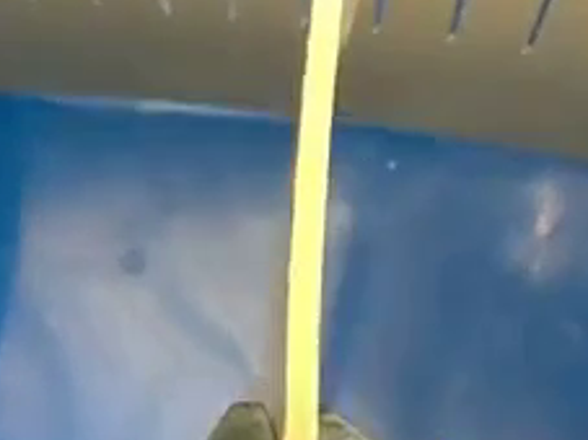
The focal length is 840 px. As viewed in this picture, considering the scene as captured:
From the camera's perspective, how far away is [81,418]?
13.86 inches

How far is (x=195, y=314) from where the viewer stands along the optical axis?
1.191 ft

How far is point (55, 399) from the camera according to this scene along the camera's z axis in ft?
1.171

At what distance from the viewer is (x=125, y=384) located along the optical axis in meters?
0.356

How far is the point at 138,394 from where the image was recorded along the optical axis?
352mm

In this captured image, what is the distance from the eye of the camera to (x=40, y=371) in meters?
0.363

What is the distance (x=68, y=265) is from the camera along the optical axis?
382 mm

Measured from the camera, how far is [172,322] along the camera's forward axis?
1.194ft
